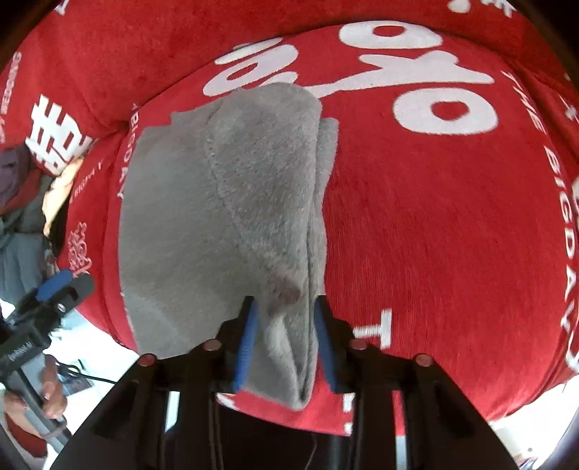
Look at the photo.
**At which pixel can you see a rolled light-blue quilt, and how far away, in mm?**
This photo doesn't show any rolled light-blue quilt.

**Give the pixel coordinates of any garment.**
(x=224, y=203)

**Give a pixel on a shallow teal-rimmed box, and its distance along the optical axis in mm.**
I can't spot any shallow teal-rimmed box.

**Calculate the distance from the surface at (x=189, y=300) to the surface at (x=369, y=85). I need it in mm.**
~252 mm

**What's the straight distance from the surface at (x=431, y=326) over to the surface at (x=410, y=105) in mm?**
189 mm

